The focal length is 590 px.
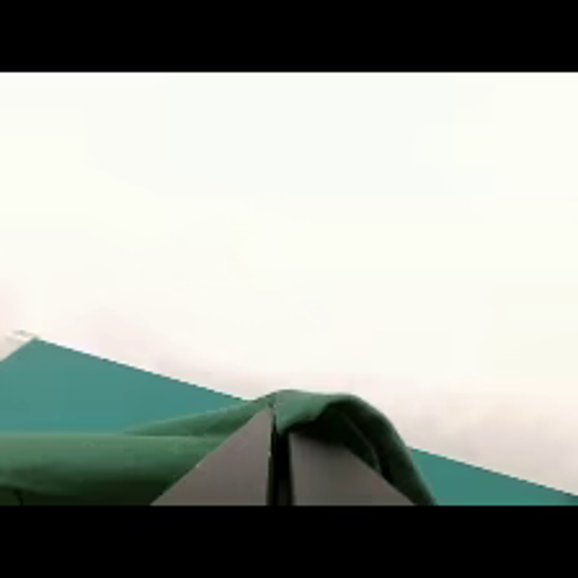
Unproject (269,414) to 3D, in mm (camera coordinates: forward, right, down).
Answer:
(149, 5, 23)

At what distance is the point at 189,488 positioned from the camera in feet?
0.358

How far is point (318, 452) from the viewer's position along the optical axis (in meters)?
0.125

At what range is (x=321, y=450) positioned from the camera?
4.95 inches

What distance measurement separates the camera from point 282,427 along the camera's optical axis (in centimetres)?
14.1

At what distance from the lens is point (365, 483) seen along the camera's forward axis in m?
0.110

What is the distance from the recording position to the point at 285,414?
148mm

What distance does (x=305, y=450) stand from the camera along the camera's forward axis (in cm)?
12.7

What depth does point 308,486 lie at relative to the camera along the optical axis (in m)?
0.112

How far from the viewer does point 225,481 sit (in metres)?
0.112

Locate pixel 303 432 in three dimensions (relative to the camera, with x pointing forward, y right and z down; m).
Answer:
(0.136, 0.012, 0.026)
